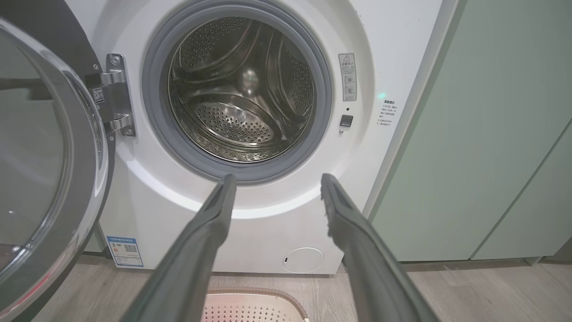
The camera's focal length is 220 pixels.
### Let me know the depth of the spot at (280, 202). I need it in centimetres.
about 50.5 cm

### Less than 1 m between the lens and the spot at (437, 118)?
yes

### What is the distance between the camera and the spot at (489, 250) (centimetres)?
about 66.9 cm

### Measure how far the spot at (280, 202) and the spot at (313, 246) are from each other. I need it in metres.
about 0.160 m

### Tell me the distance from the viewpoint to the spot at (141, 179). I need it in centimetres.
about 43.1 cm

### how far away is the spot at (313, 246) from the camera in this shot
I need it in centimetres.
about 56.3 cm

